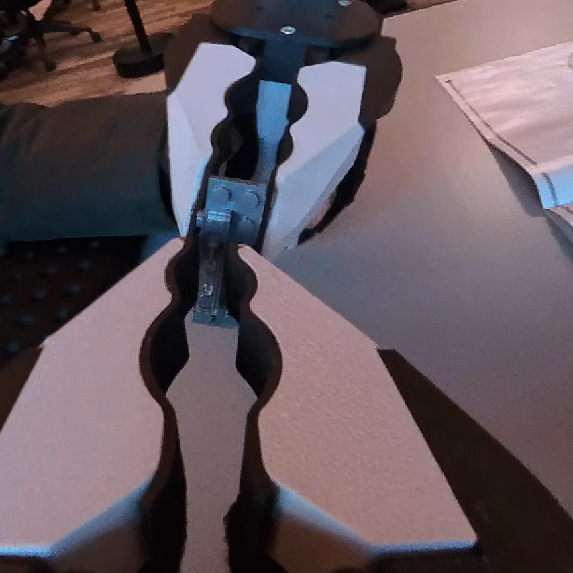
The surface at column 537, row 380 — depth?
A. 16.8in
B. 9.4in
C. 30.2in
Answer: B
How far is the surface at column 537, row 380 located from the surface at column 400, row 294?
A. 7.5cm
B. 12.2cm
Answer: A
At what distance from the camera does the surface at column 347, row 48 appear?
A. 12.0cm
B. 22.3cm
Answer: B
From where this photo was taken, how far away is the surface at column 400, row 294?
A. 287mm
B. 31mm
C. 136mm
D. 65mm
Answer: A
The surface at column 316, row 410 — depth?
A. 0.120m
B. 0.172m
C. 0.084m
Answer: C
